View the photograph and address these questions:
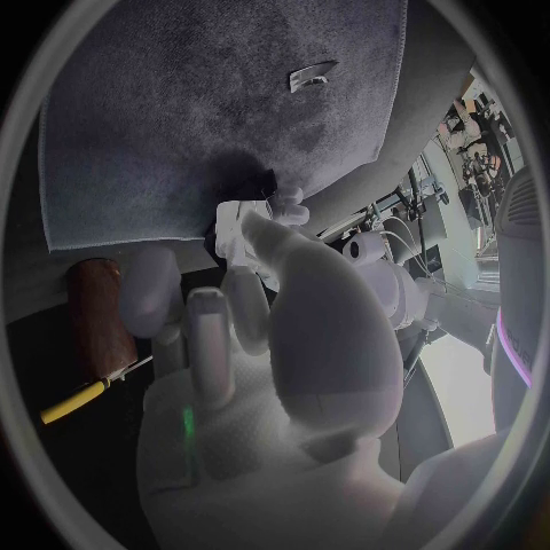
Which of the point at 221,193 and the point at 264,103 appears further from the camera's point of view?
the point at 221,193

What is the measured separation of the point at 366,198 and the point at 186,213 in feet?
1.711

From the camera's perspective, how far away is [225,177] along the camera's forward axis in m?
0.137

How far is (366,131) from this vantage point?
13.7 cm

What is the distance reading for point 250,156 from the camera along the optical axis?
0.127 m

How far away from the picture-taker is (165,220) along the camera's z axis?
0.145m

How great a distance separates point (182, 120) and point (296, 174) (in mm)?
147

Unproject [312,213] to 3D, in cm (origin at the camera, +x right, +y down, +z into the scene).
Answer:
(10.3, -12.0, 36.4)

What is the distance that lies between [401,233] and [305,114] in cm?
146.3

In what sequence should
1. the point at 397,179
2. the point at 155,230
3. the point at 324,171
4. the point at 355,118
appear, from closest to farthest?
the point at 355,118 < the point at 155,230 < the point at 324,171 < the point at 397,179

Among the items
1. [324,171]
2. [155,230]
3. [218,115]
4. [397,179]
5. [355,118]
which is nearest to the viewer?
[218,115]

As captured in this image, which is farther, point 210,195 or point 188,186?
point 210,195

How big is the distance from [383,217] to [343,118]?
131.3 centimetres

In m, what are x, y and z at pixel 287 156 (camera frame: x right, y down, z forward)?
(0.017, -0.101, 0.146)

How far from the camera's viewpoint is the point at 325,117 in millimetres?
111

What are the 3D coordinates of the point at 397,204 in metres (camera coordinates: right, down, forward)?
(1.114, -0.492, 1.041)

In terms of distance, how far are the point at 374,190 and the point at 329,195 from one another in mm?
217

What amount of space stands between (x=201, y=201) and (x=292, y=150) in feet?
0.351

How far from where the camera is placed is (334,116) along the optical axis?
0.363ft

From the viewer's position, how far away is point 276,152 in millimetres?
136

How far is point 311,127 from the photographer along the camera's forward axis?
11.9 cm

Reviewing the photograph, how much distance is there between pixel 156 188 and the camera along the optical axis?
10.4 centimetres

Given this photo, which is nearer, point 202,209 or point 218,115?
point 218,115
